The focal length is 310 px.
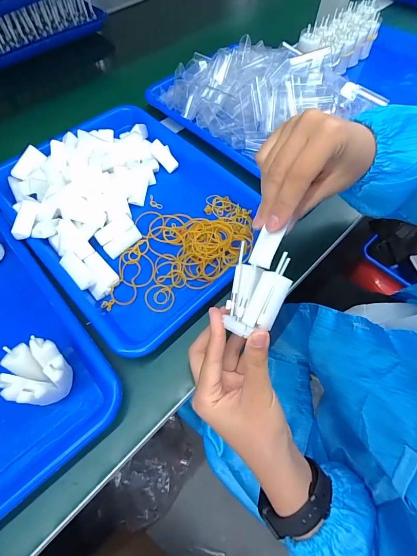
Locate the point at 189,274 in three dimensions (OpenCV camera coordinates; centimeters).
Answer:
(-2.2, -0.5, 35.9)

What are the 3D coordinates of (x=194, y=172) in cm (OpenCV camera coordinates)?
(-2.0, -15.0, 43.2)

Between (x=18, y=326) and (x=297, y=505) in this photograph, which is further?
(x=18, y=326)

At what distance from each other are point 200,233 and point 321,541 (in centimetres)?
29.9

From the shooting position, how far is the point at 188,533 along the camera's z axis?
0.830 meters

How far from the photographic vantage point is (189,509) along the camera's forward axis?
2.835 feet

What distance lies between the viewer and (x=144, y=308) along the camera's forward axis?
344 millimetres

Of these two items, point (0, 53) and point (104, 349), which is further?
point (0, 53)

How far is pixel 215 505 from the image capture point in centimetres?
87.8

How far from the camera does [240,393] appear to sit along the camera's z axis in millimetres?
257

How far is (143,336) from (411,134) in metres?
0.304

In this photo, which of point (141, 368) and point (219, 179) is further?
point (219, 179)

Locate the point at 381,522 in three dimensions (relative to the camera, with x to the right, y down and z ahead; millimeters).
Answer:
(133, 187, 253)

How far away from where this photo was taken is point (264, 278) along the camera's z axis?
0.814ft

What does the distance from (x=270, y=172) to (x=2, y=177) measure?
0.361 meters

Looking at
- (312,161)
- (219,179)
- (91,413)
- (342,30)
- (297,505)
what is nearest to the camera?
(312,161)

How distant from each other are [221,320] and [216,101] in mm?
354

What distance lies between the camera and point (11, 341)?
323 millimetres

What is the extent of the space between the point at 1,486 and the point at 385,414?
0.320m

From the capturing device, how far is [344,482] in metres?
0.278

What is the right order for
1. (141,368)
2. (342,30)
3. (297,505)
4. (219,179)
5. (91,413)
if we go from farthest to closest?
(342,30) → (219,179) → (141,368) → (91,413) → (297,505)

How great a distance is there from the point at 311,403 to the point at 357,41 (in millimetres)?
593

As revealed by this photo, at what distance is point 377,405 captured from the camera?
273 mm
